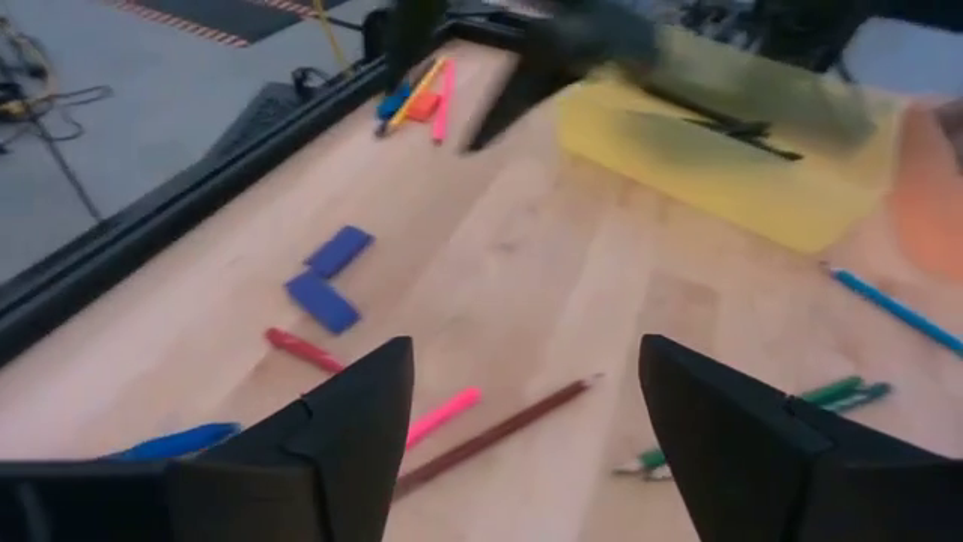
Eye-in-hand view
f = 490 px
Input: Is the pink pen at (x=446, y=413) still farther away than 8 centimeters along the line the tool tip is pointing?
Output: yes
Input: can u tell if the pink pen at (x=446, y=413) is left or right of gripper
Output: left
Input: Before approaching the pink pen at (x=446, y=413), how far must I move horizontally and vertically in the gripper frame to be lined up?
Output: left 3.1 centimeters, down 9.8 centimeters
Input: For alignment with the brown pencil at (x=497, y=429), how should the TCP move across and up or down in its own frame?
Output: left 0.4 centimeters, down 10.5 centimeters
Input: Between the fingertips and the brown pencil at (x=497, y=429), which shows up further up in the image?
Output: the fingertips
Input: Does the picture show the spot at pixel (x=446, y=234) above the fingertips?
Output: yes
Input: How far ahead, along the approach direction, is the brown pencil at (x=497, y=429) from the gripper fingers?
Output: ~11.3 centimeters
